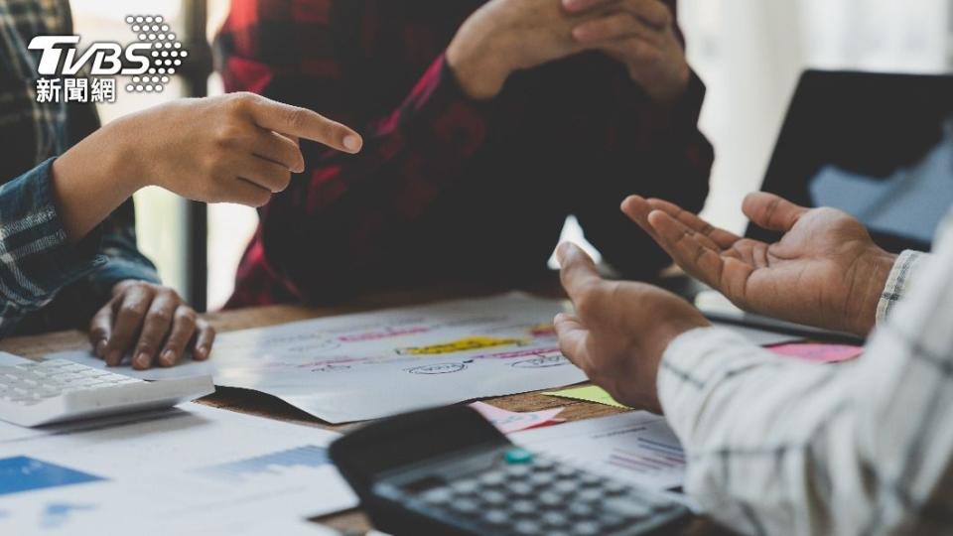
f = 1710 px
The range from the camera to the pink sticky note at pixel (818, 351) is 1.37 meters.
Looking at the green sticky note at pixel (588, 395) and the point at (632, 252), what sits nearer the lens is the green sticky note at pixel (588, 395).
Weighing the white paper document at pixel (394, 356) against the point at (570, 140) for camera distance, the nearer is the white paper document at pixel (394, 356).
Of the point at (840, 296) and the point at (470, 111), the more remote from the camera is the point at (470, 111).
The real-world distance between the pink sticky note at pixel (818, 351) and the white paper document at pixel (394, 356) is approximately 0.34 meters.
